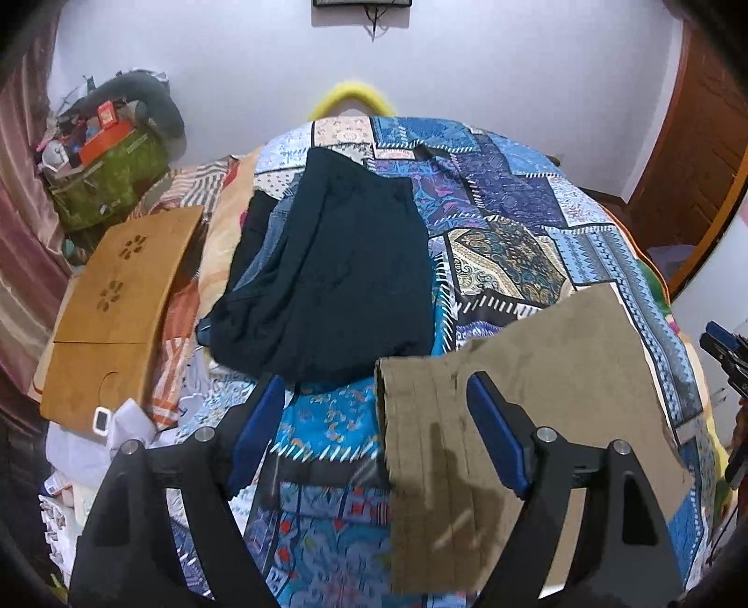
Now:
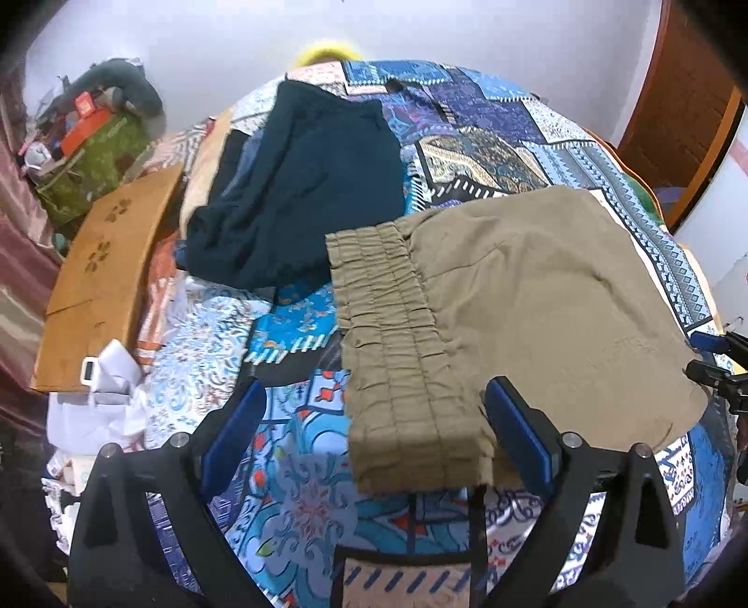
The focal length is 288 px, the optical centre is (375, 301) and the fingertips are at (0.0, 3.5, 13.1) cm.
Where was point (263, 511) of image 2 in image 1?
[291, 583]
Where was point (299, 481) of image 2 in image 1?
[328, 569]
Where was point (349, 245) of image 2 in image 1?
[402, 376]
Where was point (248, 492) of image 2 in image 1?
[273, 563]
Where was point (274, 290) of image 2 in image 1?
[297, 380]
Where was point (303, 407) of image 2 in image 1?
[336, 519]
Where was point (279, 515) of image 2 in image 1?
[308, 590]
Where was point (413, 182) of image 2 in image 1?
[441, 290]
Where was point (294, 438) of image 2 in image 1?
[326, 539]
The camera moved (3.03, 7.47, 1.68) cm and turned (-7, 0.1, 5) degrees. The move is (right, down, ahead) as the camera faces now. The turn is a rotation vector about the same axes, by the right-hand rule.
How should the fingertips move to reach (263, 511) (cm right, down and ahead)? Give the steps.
Match in image 1: (291, 583)
Lens distortion: large, but it has little effect on this depth
Without the rotation = (291, 583) rotated by (7, -0.1, -5) degrees = (320, 527)
Disparity in x = 320 − 263 = 57 px
Pixels from centre = 320 − 375 = -55 px
Depth = (focal length × move right − pixels from centre × move ahead) ÷ disparity = (288 × 3.03 − (-55) × 1.68) ÷ 57 = (872.64 − (-92.4)) ÷ 57 = 965.04 ÷ 57 = 16.9 cm
Right of the camera ≈ -8.8 cm
Down from the camera ≈ 16.5 cm
Offset = (right, down, depth) − fingertips = (-8.8, 16.5, 16.9) − (0.0, 3.5, 13.1) = (-8.8, 13.0, 3.8) cm
Between the fingers? no
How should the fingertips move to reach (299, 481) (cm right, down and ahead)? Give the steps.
Match in image 1: (328, 569)
Lens distortion: too large to triangulate
Estimated depth ≈ 15.5 cm
Right of the camera ≈ -4.9 cm
Down from the camera ≈ 11.7 cm
Offset = (right, down, depth) − fingertips = (-4.9, 11.7, 15.5) − (0.0, 3.5, 13.1) = (-4.9, 8.2, 2.4) cm
Between the fingers? no
